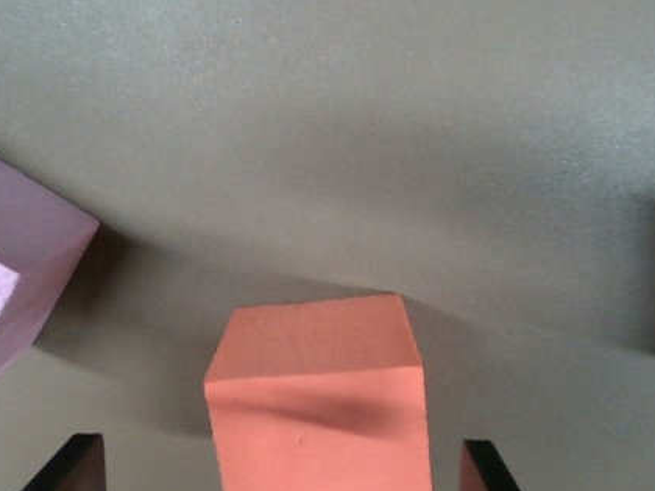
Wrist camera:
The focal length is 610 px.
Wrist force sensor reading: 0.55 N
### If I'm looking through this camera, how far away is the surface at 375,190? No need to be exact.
Looking through the camera, the surface at 375,190 is about 217mm away.

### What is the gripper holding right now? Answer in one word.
Nothing

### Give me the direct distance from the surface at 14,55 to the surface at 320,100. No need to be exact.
Measured point to point, the surface at 14,55 and the surface at 320,100 are 106mm apart.

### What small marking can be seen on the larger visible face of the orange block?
A short, thin scratch-like line

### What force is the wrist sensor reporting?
0.55 N

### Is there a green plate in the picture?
No, there is no green plate in view.

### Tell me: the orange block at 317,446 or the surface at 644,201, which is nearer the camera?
Between the orange block at 317,446 and the surface at 644,201, the lens is nearest to the orange block at 317,446.

